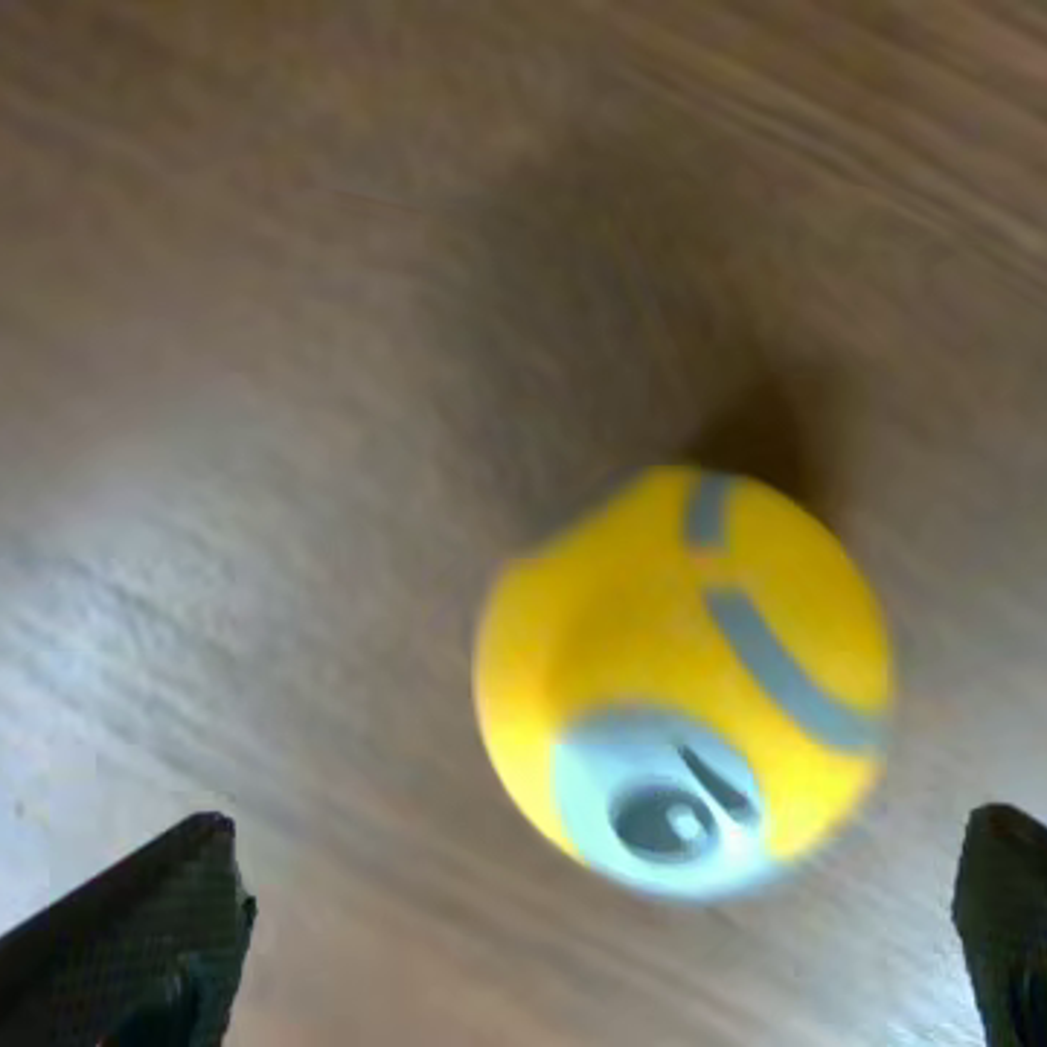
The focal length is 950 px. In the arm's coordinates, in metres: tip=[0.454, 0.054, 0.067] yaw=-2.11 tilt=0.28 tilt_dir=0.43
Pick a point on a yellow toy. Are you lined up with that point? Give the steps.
Yellow toy: pixel (682, 670)
Going straight down, the gripper lands at: (637, 771)
Offset right in the picture ≈ 0.004 m
Offset up in the picture ≈ 0.011 m
Picture right, in the arm's axes = (cos(yaw), sin(yaw)) = (cos(-2.11), sin(-2.11)) = (-0.513, -0.858)
Picture up, in the arm's axes = (-sin(yaw), cos(yaw)) = (0.858, -0.513)
Move = offset right × picture right + offset up × picture up = 0.004 × (-0.513, -0.858) + 0.011 × (0.858, -0.513) = (0.007, -0.009) m
New position = tip + move = (0.454, 0.054) + (0.007, -0.009) = (0.461, 0.045) m
Length of the move = √(0.007² + (-0.009)²) = 0.011 m
Lined up (within 0.02 m)? 0.011 < 0.02, so yes
